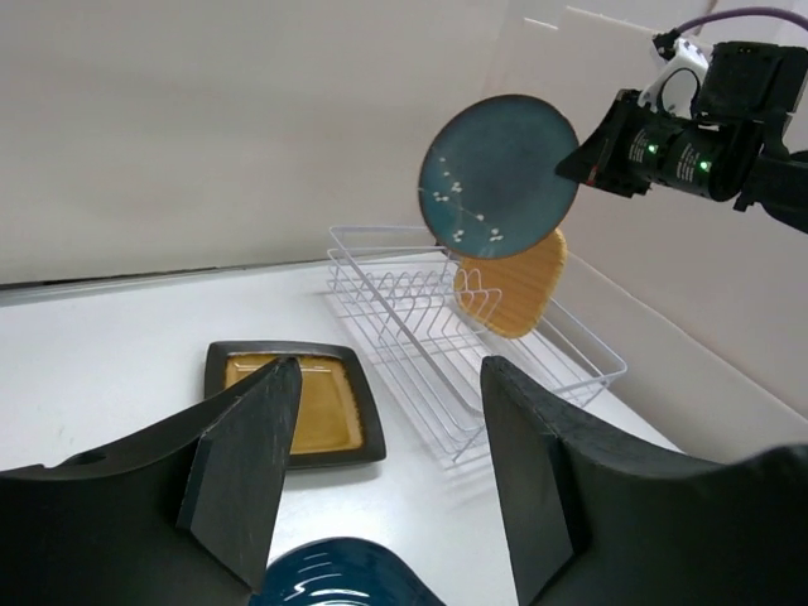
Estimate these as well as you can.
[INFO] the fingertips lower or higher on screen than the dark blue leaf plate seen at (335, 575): higher
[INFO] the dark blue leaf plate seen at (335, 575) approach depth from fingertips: 6 mm
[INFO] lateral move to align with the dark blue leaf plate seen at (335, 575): 56 mm left
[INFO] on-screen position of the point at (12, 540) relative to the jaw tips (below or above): below
